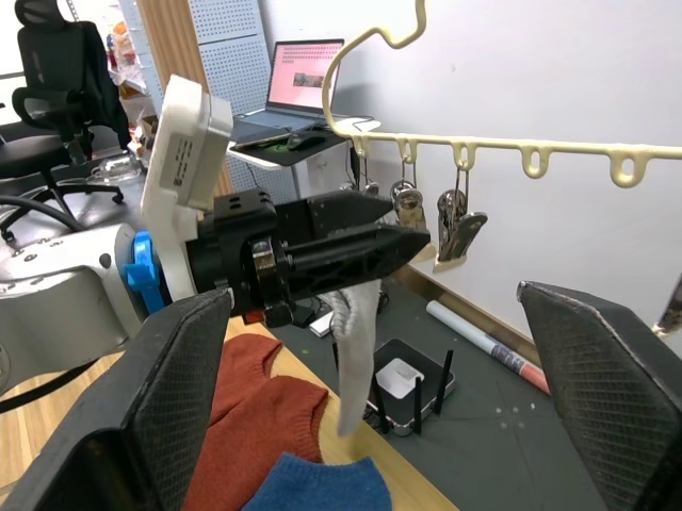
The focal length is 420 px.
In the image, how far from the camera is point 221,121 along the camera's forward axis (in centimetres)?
15.6

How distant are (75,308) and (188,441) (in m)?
0.130

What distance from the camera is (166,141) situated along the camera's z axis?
0.485ft

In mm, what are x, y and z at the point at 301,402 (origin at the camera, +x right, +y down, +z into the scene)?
(-34, 135, 372)

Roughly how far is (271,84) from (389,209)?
1279mm

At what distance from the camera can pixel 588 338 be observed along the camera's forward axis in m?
0.077

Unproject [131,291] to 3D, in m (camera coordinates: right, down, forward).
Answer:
(-0.092, 0.017, 0.182)

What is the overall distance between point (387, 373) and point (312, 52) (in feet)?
3.114

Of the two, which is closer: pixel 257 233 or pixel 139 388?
pixel 139 388

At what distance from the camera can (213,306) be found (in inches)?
3.62

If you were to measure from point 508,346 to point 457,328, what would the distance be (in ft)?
0.484

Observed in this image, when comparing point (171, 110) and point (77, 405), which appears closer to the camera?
point (77, 405)

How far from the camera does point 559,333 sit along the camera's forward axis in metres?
0.088

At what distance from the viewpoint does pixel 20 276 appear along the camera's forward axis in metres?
0.173

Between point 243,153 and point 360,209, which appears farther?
point 243,153

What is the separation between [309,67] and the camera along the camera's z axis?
125.4cm

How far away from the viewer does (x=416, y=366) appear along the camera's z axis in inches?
42.29
